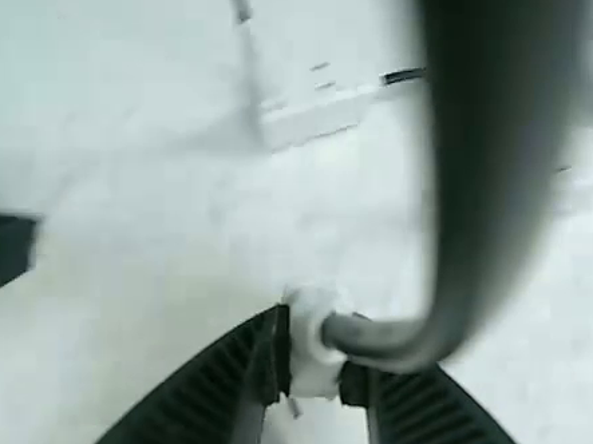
please estimate depth for point (392, 301)
Tell me briefly.
I'd say 22.4 centimeters.
please estimate depth for the white two-prong plug at pixel (311, 351)
Tell me briefly.
I'd say 12.6 centimeters.
please estimate depth for point (46, 59)
Tell me briefly.
I'd say 32.9 centimeters.
please estimate depth for point (309, 151)
Tell me briefly.
I'd say 26.7 centimeters.
please estimate depth for point (419, 421)
Tell me briefly.
I'd say 9.6 centimeters.
please estimate depth for point (27, 202)
Tell me briefly.
I'd say 27.8 centimeters.
From the camera, how far is point (237, 363)? Tell me briefly.
Somewhere near 11.4 centimeters.
